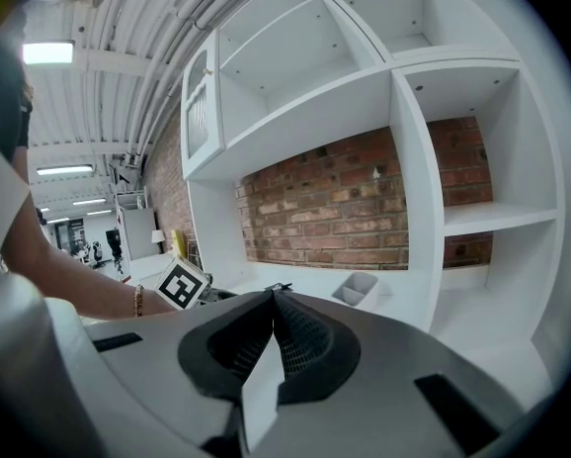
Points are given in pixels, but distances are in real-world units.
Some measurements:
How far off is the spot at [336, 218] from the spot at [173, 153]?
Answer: ~183.4 cm
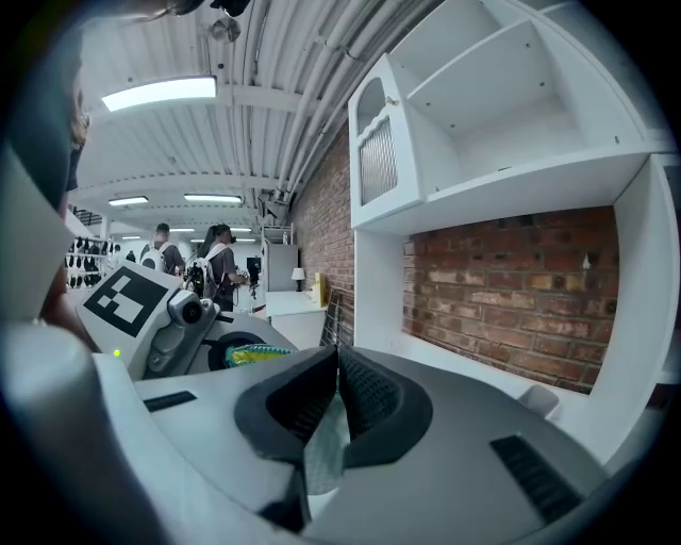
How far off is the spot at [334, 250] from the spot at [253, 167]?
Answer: ~255.2 cm
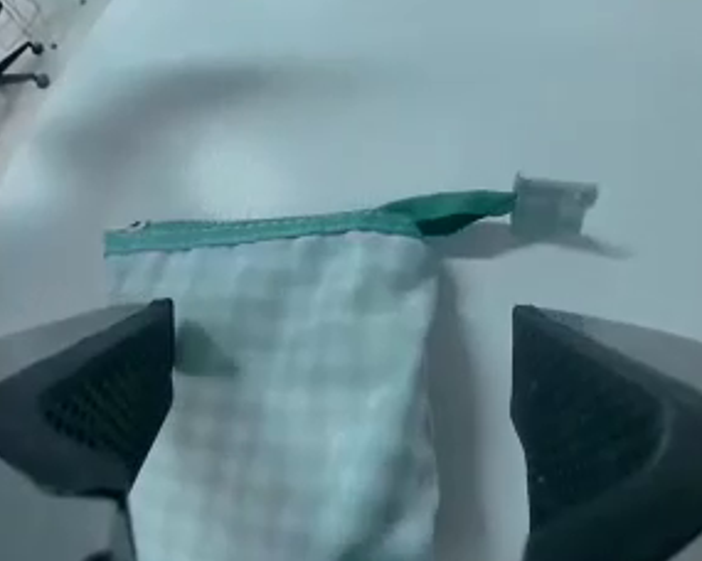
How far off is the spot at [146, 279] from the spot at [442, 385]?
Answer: ~11.4 cm
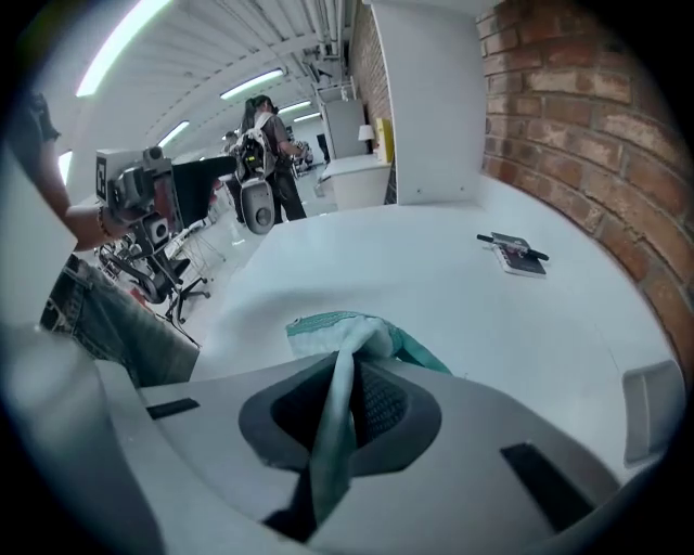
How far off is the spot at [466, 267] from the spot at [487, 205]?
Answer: ~26.4 cm
